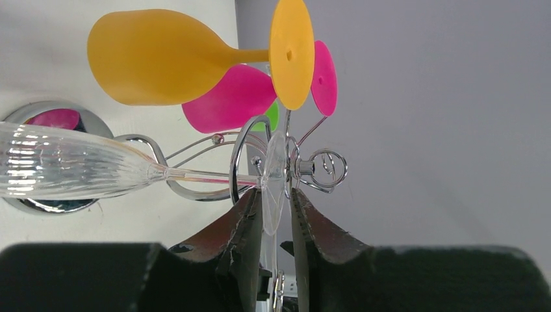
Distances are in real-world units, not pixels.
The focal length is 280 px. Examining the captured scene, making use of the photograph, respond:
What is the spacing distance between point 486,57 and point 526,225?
0.46 meters

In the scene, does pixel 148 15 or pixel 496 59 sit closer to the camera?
pixel 148 15

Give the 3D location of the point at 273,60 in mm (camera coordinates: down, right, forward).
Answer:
(-59, -4, 168)

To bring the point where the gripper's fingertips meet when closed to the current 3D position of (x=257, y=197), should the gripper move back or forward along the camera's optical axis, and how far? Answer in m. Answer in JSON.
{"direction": "back", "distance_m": 0.024}

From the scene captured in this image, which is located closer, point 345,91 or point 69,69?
point 69,69

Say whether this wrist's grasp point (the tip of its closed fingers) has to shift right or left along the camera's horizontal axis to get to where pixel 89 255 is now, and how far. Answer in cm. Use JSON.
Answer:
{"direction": "left", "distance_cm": 2.1}

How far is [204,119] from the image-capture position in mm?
324

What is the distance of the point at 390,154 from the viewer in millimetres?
811

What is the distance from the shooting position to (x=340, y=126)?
838 mm

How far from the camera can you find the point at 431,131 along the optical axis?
2.506 ft

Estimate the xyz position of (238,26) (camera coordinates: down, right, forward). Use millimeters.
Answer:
(-387, -121, 825)

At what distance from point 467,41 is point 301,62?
0.69 metres

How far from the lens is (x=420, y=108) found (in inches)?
29.85

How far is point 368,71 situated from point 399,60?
0.279 feet

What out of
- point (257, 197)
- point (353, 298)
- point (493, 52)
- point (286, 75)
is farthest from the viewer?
point (493, 52)

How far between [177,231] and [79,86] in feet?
1.06

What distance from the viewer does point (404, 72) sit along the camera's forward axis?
750 mm

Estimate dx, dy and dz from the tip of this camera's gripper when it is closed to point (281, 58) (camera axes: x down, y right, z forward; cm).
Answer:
(-8.3, 0.2, 3.2)

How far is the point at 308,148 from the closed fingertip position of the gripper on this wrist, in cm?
74.2

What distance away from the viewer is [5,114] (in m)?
0.32

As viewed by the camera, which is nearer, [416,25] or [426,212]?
[416,25]

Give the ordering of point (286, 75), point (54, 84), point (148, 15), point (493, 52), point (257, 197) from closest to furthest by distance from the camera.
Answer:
point (257, 197)
point (286, 75)
point (148, 15)
point (54, 84)
point (493, 52)

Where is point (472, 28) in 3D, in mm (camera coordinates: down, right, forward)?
(-317, 472, 680)

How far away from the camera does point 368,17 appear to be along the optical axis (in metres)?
0.75

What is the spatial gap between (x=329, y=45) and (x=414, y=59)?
230 millimetres

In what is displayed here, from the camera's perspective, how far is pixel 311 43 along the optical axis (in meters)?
0.22
